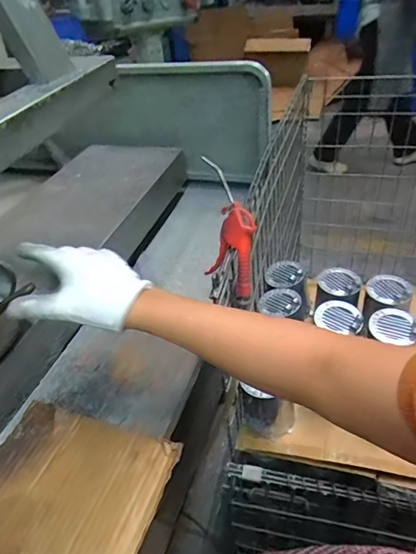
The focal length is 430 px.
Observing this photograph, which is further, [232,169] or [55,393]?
[232,169]

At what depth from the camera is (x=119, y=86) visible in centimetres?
98.2

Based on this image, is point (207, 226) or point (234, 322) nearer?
point (234, 322)

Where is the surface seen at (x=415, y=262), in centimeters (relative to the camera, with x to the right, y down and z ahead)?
(75.2, -5.4, 156.4)

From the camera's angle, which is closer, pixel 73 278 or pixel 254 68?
pixel 73 278

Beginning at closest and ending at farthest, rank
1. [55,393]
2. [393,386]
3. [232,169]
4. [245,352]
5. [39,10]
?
[393,386] → [245,352] → [39,10] → [55,393] → [232,169]

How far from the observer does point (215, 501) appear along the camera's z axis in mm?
1137

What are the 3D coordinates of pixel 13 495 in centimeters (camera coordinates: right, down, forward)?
(-20.6, 23.3, 45.9)

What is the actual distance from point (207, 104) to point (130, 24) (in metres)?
0.243

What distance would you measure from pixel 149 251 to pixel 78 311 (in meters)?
0.469

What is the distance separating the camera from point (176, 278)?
84.0cm

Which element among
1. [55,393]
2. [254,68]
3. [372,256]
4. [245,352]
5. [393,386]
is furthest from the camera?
[372,256]

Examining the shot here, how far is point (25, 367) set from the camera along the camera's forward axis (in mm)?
671

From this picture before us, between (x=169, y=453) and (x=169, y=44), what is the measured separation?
99.2 cm

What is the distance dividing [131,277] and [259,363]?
176 mm

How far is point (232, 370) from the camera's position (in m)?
0.435

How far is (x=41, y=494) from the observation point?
45.6cm

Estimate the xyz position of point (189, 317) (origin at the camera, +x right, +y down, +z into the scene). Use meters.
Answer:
(-0.019, 0.041, 0.441)

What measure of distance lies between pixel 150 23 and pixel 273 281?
628 millimetres

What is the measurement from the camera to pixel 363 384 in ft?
1.216

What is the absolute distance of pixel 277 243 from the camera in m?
1.158

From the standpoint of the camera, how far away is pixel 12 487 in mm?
470

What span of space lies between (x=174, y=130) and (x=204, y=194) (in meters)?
0.169
